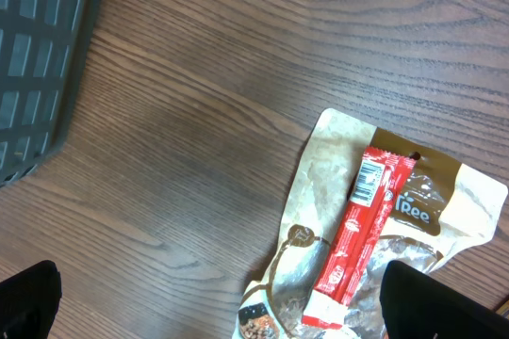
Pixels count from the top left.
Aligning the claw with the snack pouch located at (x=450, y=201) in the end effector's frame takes 18.1 cm to the right and 5.1 cm down.
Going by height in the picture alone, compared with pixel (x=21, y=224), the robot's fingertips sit lower.
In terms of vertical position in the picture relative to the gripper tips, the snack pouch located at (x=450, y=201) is further up.
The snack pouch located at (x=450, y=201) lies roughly 22.7 cm from the fingertips.
